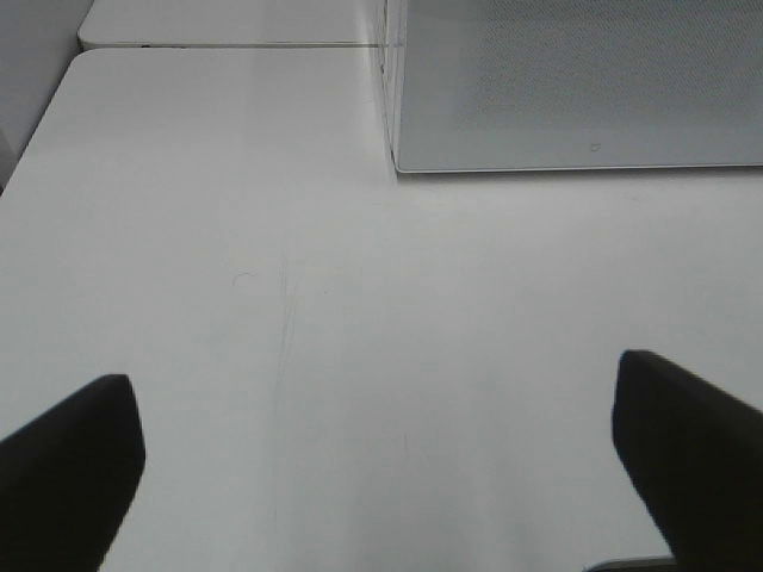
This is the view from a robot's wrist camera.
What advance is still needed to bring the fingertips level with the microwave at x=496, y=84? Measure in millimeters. Approx. 380 mm
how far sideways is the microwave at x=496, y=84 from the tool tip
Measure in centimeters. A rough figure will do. 10 cm to the right
